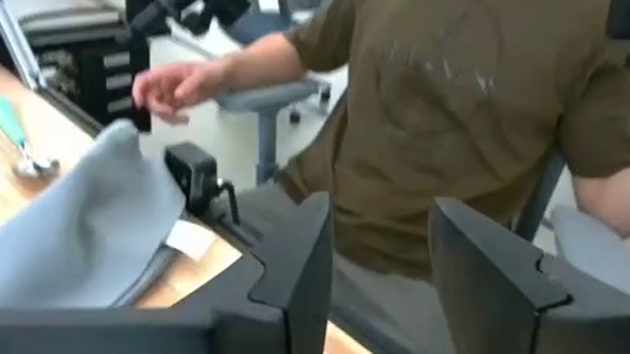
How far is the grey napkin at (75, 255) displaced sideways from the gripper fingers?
Just about 20.6 centimetres to the left.
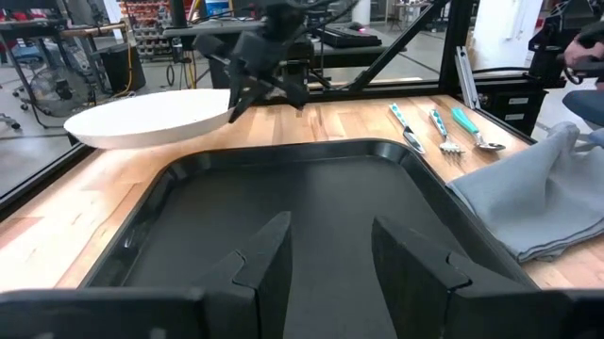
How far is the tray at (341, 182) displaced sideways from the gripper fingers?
Just about 3.6 centimetres to the right.
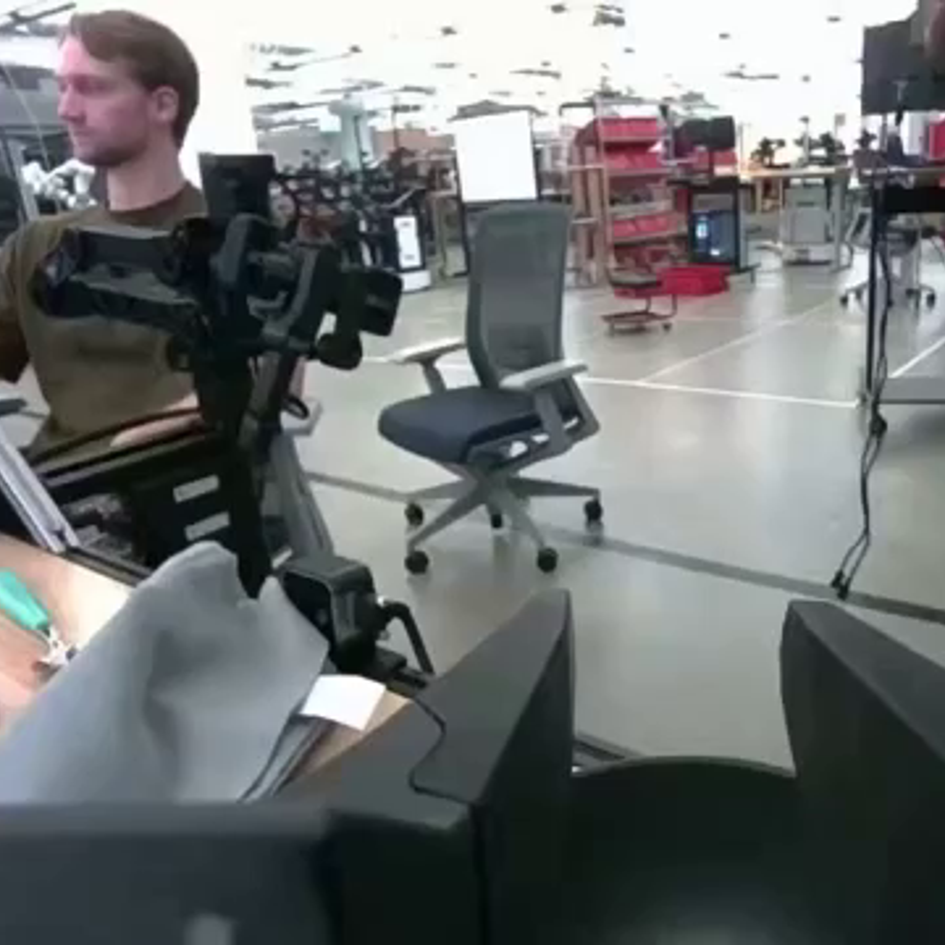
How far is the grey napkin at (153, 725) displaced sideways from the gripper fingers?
Just about 20.4 centimetres to the left.
